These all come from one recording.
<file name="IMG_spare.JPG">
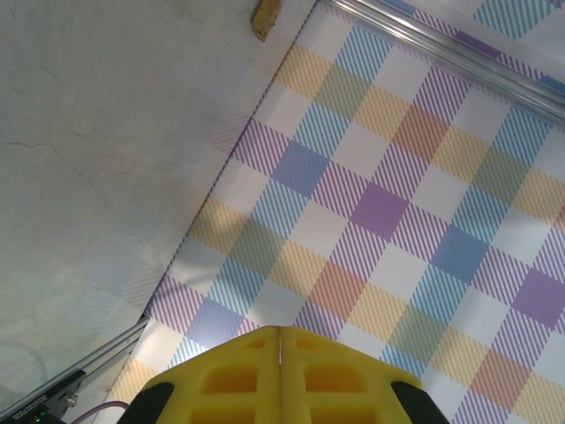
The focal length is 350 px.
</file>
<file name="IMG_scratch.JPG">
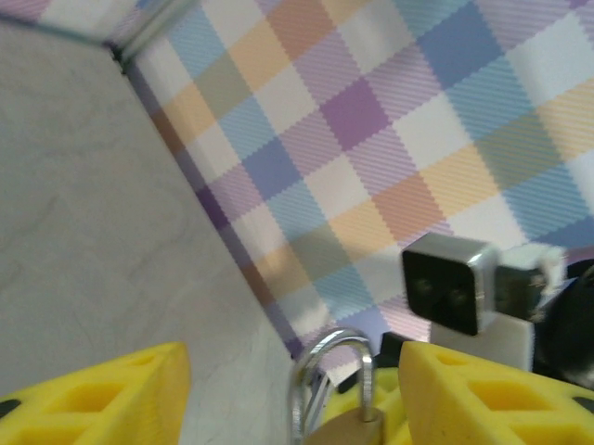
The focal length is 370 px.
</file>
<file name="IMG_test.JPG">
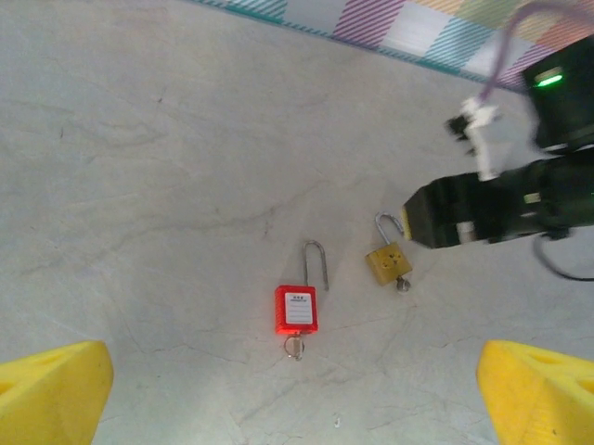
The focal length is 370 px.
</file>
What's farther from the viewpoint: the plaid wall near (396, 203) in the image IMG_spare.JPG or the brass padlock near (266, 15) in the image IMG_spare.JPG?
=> The plaid wall
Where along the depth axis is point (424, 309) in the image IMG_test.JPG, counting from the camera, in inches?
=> 16.9in
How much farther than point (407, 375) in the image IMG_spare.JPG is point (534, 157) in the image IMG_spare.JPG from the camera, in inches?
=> 23.9in
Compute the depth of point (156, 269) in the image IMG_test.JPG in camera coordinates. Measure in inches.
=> 13.8in
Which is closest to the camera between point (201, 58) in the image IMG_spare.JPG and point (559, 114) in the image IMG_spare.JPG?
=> Point (201, 58) in the image IMG_spare.JPG
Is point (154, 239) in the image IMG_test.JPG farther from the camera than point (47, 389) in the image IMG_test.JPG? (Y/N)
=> Y
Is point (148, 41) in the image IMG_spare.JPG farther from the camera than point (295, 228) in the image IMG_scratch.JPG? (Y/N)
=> N
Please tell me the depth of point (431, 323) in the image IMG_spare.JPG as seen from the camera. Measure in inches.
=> 26.2in
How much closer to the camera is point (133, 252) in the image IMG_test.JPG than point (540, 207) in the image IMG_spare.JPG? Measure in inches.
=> 12.4in
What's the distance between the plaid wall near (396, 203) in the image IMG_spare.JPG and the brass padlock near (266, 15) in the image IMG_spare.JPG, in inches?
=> 16.9in
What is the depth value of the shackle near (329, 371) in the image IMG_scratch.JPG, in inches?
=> 28.5in
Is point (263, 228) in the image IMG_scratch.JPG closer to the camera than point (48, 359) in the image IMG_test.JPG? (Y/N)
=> N
